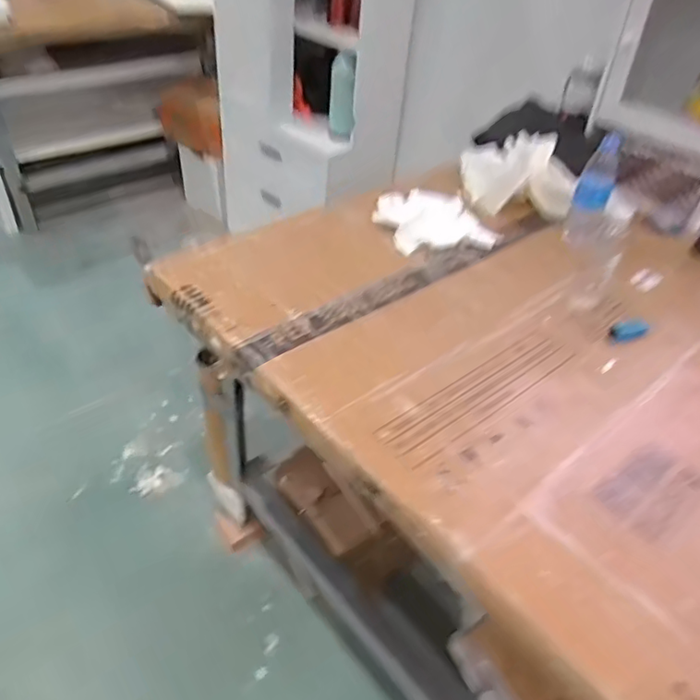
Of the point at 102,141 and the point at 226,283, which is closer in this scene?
the point at 226,283

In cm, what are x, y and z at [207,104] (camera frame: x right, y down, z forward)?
(-53.7, -92.2, 224.1)

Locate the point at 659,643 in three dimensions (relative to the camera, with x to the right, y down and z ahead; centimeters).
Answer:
(31.4, 29.7, 60.3)

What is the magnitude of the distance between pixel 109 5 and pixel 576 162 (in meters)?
1.732

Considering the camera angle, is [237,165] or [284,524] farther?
[237,165]

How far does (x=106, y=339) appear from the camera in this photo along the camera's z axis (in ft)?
7.093

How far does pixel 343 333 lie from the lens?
920mm

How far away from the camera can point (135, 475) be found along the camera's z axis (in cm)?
162.8

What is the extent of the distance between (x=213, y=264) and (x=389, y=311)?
0.329m

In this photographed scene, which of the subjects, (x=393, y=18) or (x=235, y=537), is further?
(x=393, y=18)

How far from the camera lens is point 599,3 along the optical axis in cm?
126.0

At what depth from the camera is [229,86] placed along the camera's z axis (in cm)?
195.3

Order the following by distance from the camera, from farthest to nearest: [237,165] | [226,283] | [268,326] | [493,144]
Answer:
[237,165] → [493,144] → [226,283] → [268,326]

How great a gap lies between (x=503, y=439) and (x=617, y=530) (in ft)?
0.574

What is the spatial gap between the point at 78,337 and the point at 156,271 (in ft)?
4.193

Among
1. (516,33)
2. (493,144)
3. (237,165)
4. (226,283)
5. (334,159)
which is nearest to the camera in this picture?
(226,283)

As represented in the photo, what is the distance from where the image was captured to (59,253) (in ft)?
7.563

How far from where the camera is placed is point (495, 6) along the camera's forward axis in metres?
1.559

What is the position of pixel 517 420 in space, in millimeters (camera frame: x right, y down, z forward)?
(233, 98, 828)

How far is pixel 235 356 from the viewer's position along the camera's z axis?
0.892 meters

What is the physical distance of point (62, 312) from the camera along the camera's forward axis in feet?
6.960

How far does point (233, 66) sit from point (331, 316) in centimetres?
127.4

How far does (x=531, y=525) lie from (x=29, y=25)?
232.5 cm
